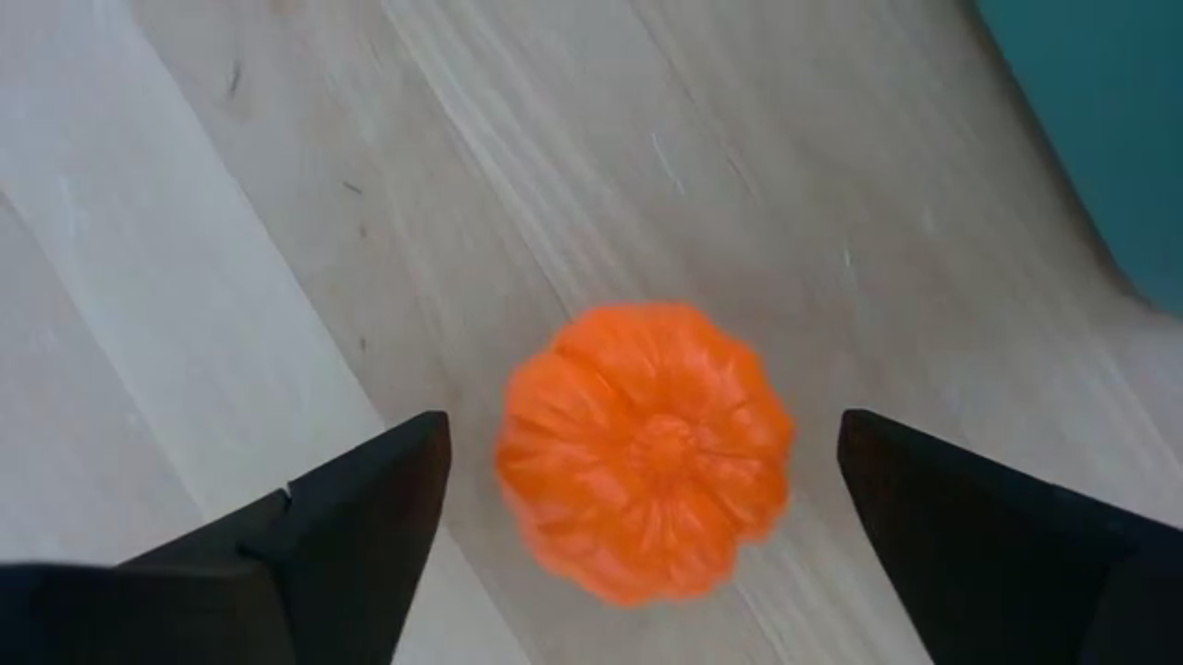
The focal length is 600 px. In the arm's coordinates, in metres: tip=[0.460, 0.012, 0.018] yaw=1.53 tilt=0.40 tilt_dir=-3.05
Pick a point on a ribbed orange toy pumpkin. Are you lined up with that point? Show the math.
Ribbed orange toy pumpkin: pixel (642, 449)
Spot straight below the gripper: (651, 442)
Gap right in the picture ≈ -0.001 m
Gap up in the picture ≈ 0.001 m
Picture right, in the arm's axes = (cos(yaw), sin(yaw)) = (cos(1.53), sin(1.53)) = (0.041, 0.999)
Picture up, in the arm's axes = (-sin(yaw), cos(yaw)) = (-0.999, 0.041)
Move = gap right · picture right + gap up · picture up = -0.001 · (0.041, 0.999) + 0.001 · (-0.999, 0.041) = (-0.001, -0.001) m
Target = tip + move = (0.460, 0.012) + (-0.001, -0.001) = (0.459, 0.011) m
Distance to move = √((-0.001)² + (-0.001)²) = 0.001 m
Lined up (within 0.02 m)? 0.001 < 0.02, so yes
